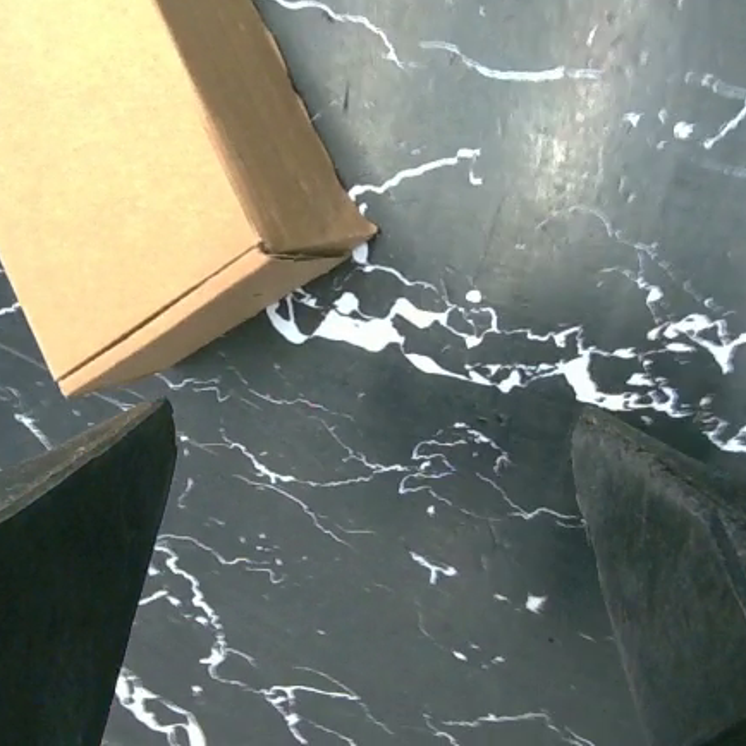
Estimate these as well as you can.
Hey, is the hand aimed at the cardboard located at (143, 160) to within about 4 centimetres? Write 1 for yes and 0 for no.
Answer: 0
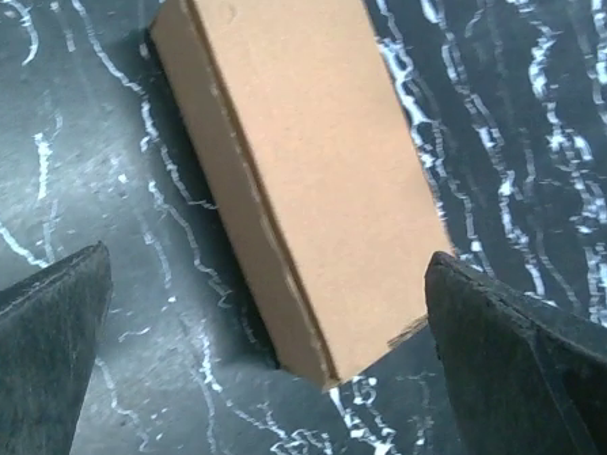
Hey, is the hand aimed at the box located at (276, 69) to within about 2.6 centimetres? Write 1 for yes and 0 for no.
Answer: 1
